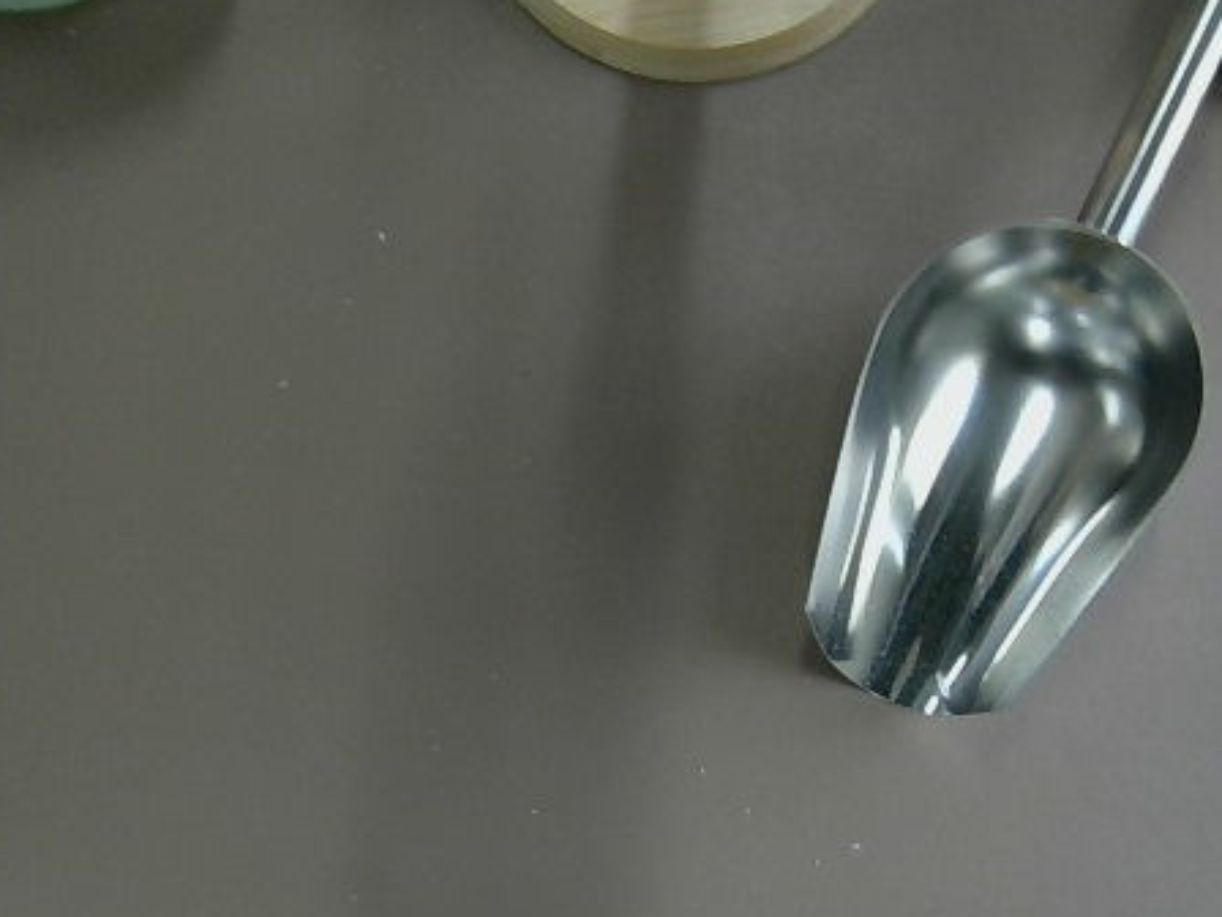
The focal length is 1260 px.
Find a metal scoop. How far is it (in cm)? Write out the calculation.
Location: (1026, 408)
Edges: (914, 279), (1201, 374)
Apparent size = sqrt((1201 - 914)^2 + (374 - 279)^2) = 302 px
Real size: about 8.7 cm
Distance from the camera = focal length * real size / apparent size = 1260 * 8.7 / 302 = 36.3 cm
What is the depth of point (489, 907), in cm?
39.2
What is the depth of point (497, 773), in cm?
39.5
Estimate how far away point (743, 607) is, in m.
0.40
